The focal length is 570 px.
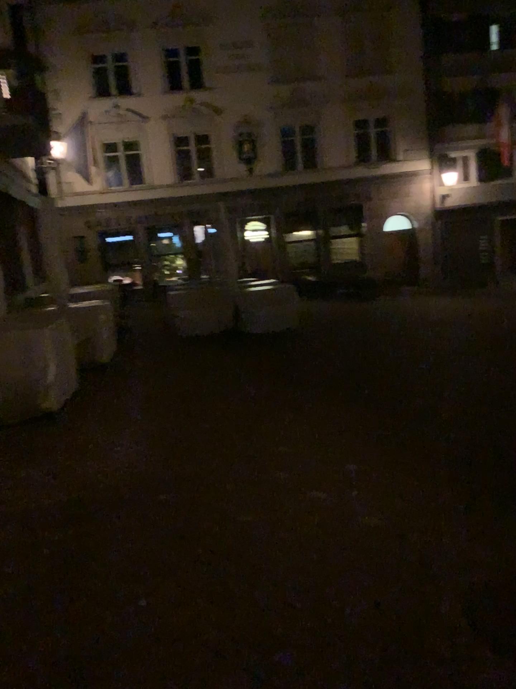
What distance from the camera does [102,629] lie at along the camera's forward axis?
2424 millimetres

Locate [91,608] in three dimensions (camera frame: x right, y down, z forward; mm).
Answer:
(-743, 1218, 2568)

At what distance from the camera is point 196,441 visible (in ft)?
15.7

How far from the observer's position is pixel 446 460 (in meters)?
4.20

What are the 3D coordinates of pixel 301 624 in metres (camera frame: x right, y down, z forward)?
(0.19, 1.22, 2.43)

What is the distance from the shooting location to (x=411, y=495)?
12.0 ft

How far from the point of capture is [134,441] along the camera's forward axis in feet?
15.7

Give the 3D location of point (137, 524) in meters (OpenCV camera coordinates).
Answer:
(-0.70, 1.09, 3.33)

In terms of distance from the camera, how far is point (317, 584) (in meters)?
2.71

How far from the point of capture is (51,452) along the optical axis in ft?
14.9

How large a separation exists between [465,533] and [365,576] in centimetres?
76

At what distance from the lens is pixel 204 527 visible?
129 inches

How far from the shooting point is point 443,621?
2.42m

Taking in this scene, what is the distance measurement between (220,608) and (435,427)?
9.48 ft

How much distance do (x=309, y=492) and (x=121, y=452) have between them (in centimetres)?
163

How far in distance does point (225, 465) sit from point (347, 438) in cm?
111

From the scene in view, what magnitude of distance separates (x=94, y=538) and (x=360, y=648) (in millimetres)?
1613
